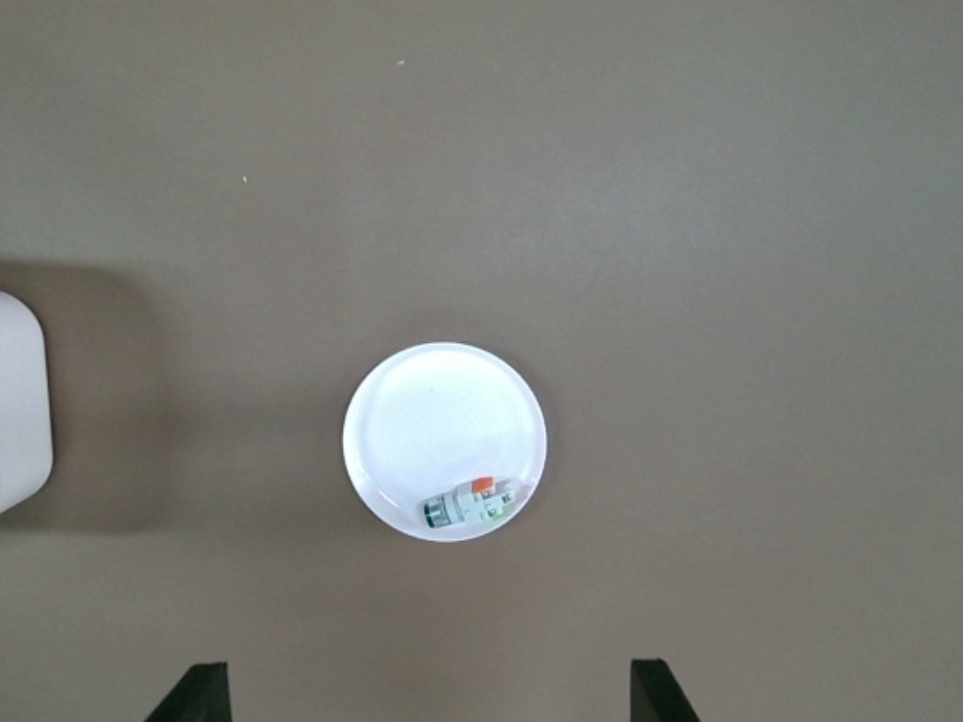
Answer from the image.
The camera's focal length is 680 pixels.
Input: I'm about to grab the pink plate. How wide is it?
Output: That'd be about 0.185 metres.
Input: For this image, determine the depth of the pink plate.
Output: I'd estimate 0.629 metres.
